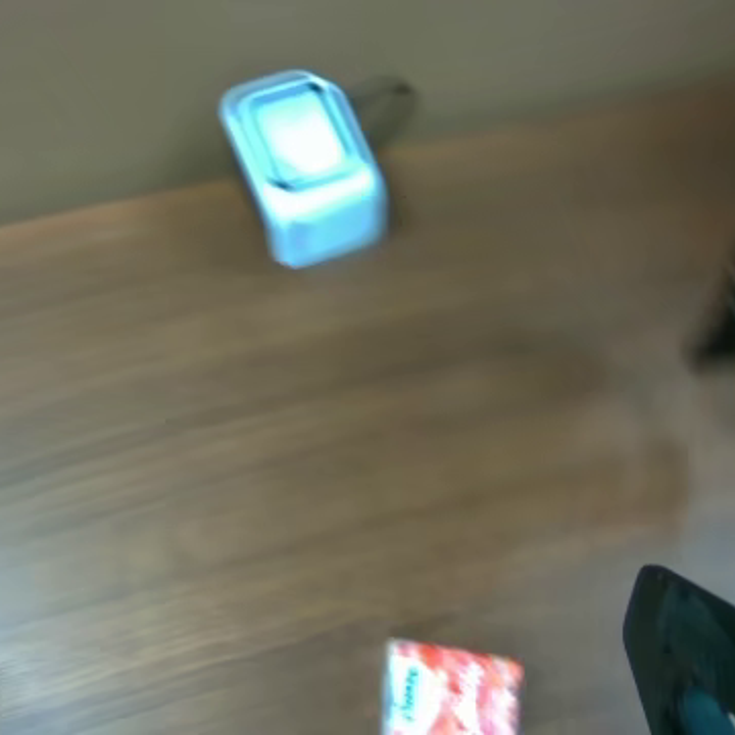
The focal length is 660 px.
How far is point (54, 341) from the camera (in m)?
0.504
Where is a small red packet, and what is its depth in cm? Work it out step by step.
Position in the image: (452, 687)
Edges: (384, 686), (519, 692)
Apparent size = √((519 − 384)² + (692 − 686)²) = 135 px
Real size ≈ 7.4 cm
Depth = focal length × real size ÷ apparent size = 660 × 7.4 ÷ 135 = 36.2 cm
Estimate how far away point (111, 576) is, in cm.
41.5
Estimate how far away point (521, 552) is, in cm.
41.8
